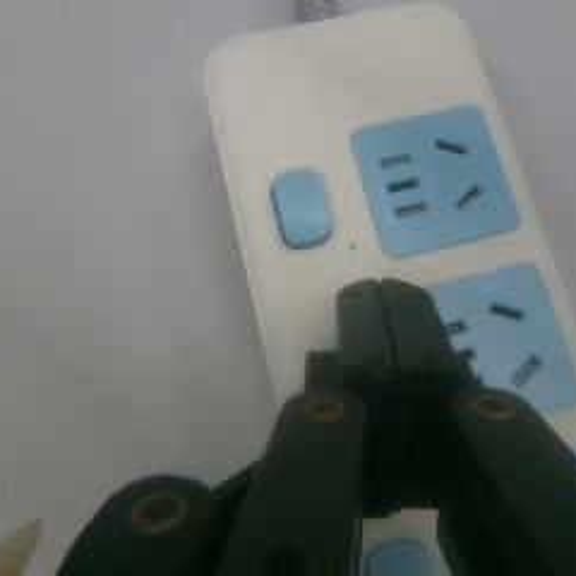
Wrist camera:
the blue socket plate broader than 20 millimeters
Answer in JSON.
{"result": true}
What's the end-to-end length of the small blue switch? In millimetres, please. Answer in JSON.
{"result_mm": 18}
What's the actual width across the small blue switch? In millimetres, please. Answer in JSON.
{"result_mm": 12}
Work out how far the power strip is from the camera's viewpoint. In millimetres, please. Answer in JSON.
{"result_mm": 121}
